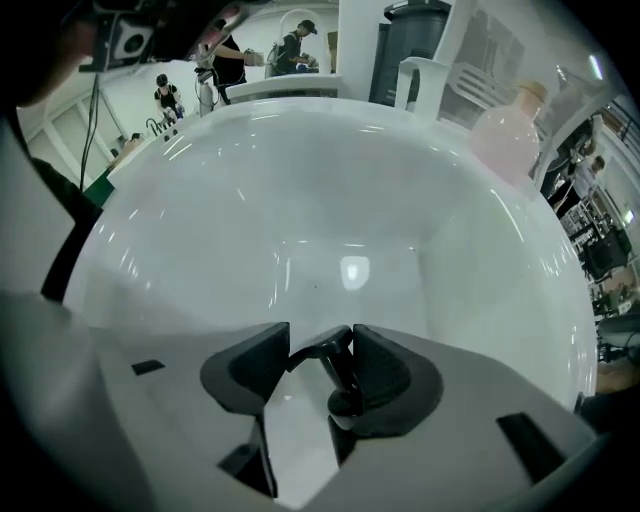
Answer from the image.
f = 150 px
Query: Using depth, how far is the spot at (x=387, y=188) from the basin at pixel (x=300, y=200)? Tell me briefly.
Result: Between the spot at (x=387, y=188) and the basin at pixel (x=300, y=200), the distance is 92 millimeters.
Query: Check whether the distance from the camera to the spot at (x=394, y=289) is below 380 millimeters. (Y/N)
Result: Y
Query: the depth at the basin at pixel (x=300, y=200)? Tell me briefly.
Result: From the viewpoint of this photo, the basin at pixel (x=300, y=200) is 155 millimeters away.
